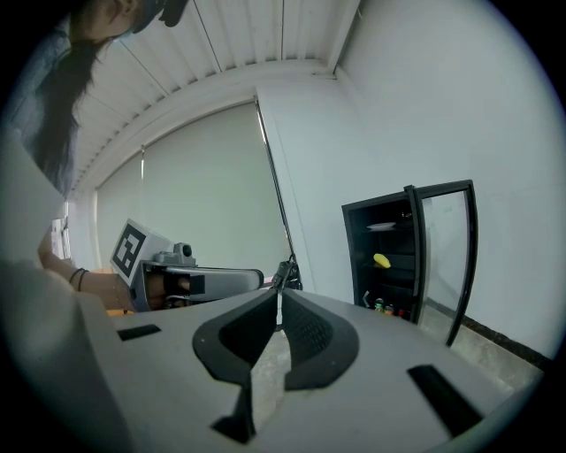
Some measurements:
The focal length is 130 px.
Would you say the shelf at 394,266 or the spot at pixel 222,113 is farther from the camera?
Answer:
The spot at pixel 222,113 lies farther out.
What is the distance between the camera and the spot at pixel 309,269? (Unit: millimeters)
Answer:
Its depth is about 1127 millimetres.
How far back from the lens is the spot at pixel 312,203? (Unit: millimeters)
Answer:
I'd say 1112 millimetres.
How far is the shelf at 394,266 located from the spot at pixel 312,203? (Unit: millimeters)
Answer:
I'd say 792 millimetres.
